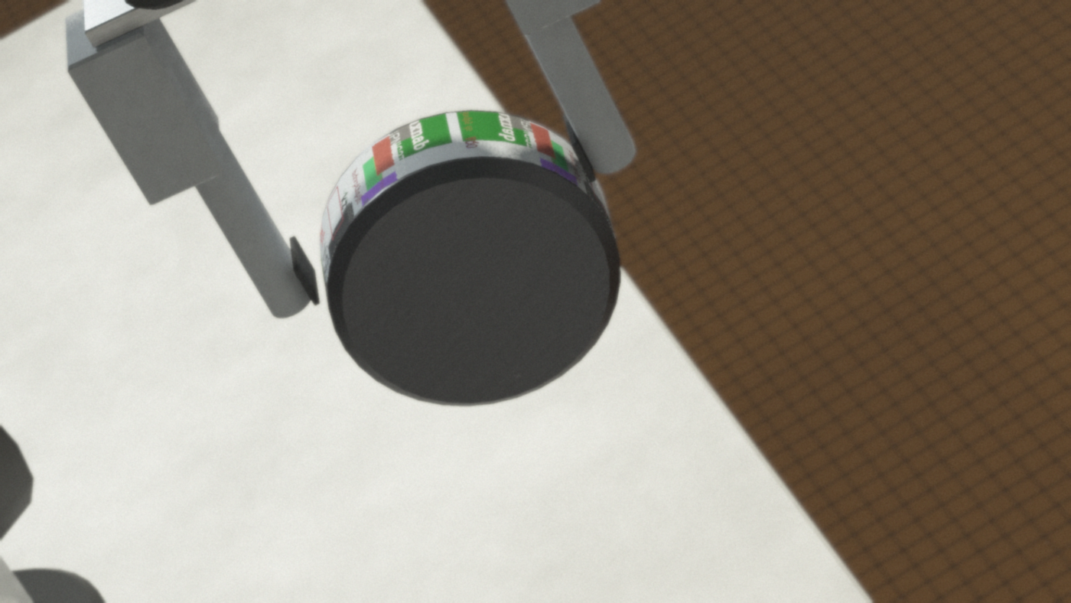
> Please tell me the depth of the can at 468,259 as seen from the camera.
a) 0.7 m b) 1.0 m c) 2.0 m d) 1.4 m
b
> How far is point 971,432 from where the picture was taken?
a) 2.8 m b) 1.7 m
a
> Can you tell me whether point 241,222 or point 178,581 is closer to the camera?
a) point 178,581 b) point 241,222
b
> Not the pixel distance, the real one: how far is point 306,296 from point 178,581?
a) 0.5 m b) 0.3 m c) 0.8 m
a
> Does the camera see point 655,208 at a greater distance than point 306,296?
a) Yes b) No
a
> Measure how far the can at 468,259 and point 864,236 are from each other.
a) 2.1 m b) 3.3 m
a
> For this image, determine the depth of point 864,236.
a) 3.0 m b) 5.3 m
a
> Q: distance between point 655,208 and point 971,432?
a) 0.5 m b) 0.2 m c) 0.3 m d) 0.8 m
a
